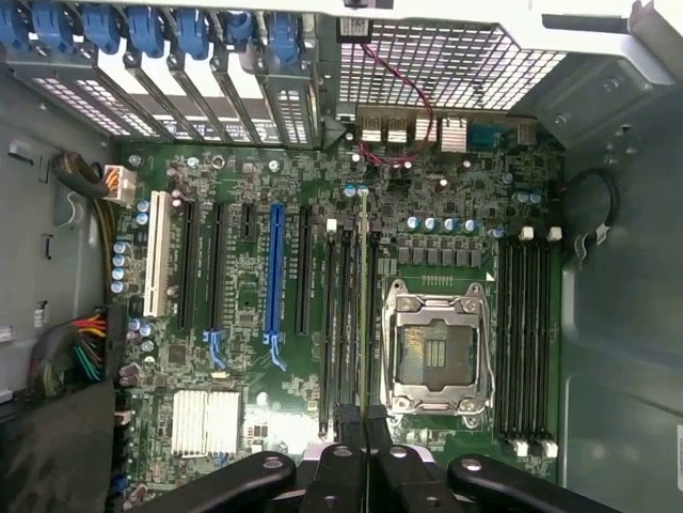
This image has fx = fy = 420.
breadth of the CPU socket (cm): 7.5
